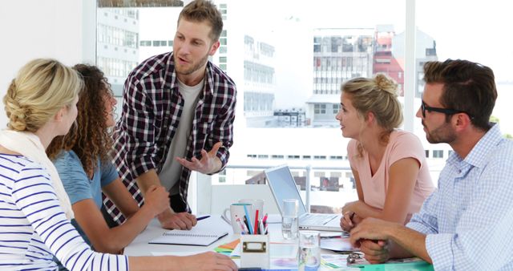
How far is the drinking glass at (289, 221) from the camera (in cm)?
238.9
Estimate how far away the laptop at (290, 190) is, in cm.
269.5
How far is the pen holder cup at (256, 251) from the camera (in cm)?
185.7
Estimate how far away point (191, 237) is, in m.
2.365
